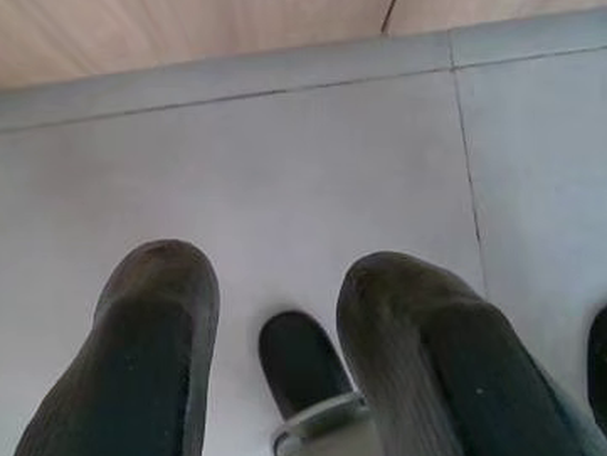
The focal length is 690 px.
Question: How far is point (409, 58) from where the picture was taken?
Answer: roughly 26.2 inches

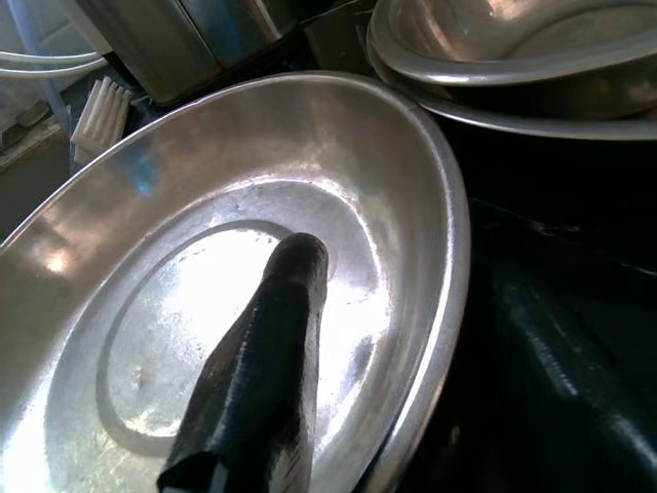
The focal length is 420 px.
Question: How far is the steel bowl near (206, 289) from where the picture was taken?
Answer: roughly 6.3 inches

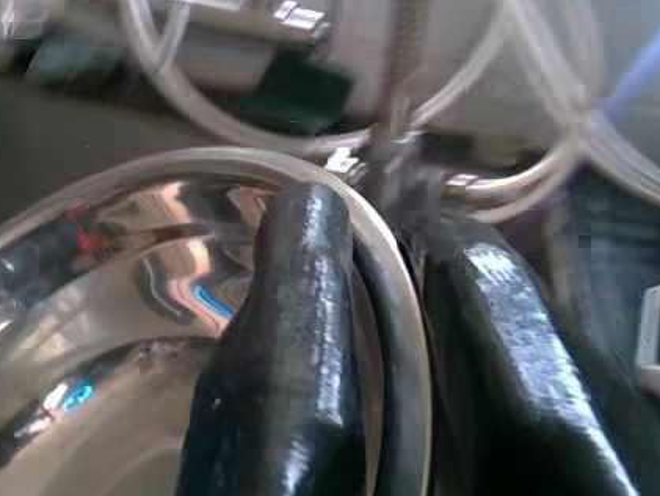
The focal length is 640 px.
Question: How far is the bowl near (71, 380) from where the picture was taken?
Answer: roughly 6.7 inches

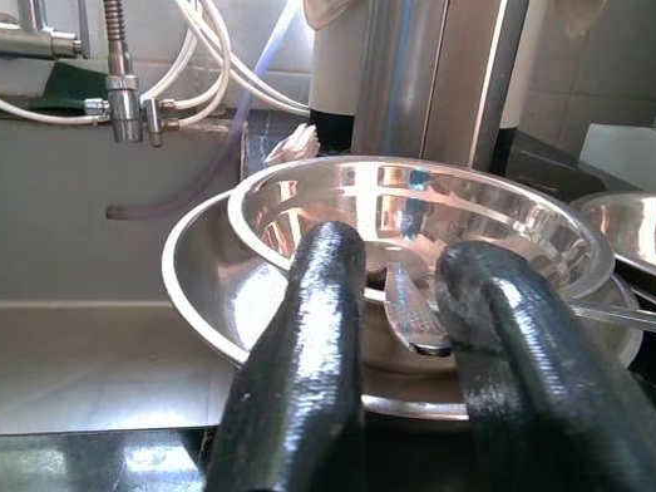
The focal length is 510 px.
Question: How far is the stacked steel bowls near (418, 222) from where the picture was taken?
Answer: roughly 8.9 inches

